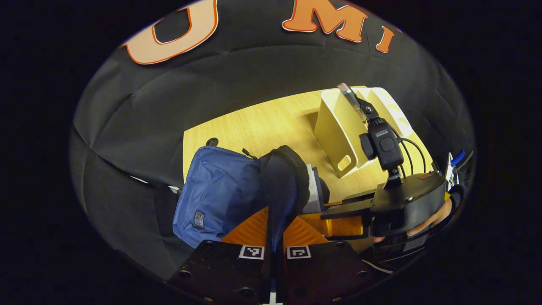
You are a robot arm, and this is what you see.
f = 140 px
How big is the depth gap between the spot at (327, 77) and the shelf at pixel (338, 127)? [cm] Leave out the unit.
23.7
Estimate the distance between the camera and the table at pixel (262, 125). [cm] Leave out the unit.
51.9
Need to know the nearer one: the spot at (188, 105) or the bag at pixel (219, 192).
bag at pixel (219, 192)
